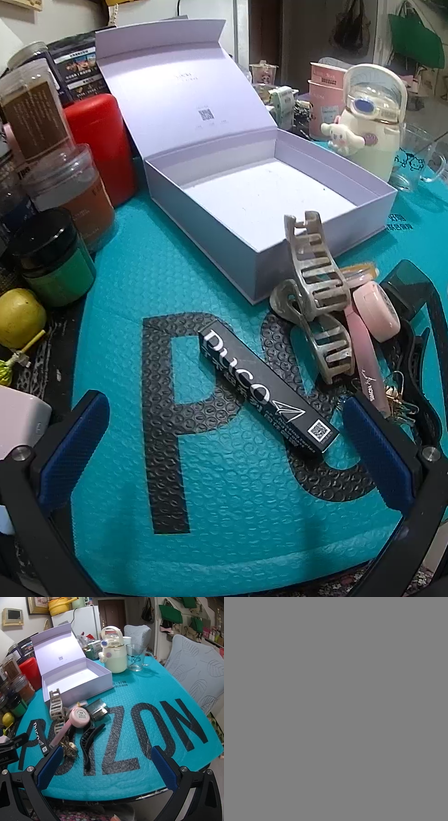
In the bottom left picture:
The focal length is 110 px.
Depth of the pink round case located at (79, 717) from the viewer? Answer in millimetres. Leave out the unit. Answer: 236
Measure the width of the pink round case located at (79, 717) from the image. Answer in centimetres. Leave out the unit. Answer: 4.8
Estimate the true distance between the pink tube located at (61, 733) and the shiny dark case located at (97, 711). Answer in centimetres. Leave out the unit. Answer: 9.7
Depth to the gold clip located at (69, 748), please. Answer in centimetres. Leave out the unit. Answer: 19.5
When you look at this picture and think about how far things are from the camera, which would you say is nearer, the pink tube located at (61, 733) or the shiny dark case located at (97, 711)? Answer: pink tube
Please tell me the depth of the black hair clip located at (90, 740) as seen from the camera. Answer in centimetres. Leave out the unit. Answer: 22.2
